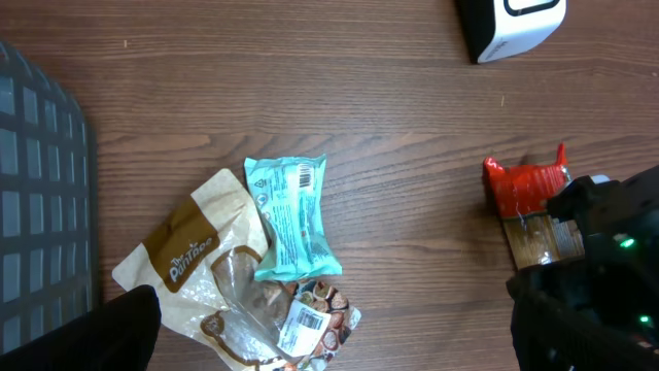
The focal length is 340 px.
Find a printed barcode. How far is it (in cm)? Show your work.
Location: (310, 321)
Opposite edges: (298, 314), (320, 325)
Apparent size = sqrt((320 - 298)^2 + (325 - 314)^2) = 25 px
Actual size: about 2.3 cm
Depth = focal length * actual size / apparent size = 340 * 2.3 / 25 = 31.3 cm
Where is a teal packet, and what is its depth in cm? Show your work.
Location: (284, 179)
Opposite edges: (287, 158), (299, 278)
Apparent size = sqrt((299 - 287)^2 + (278 - 158)^2) = 121 px
Actual size: about 12.3 cm
Depth = focal length * actual size / apparent size = 340 * 12.3 / 121 = 34.6 cm
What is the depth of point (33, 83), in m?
0.230
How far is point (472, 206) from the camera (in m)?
0.391
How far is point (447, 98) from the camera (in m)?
0.397
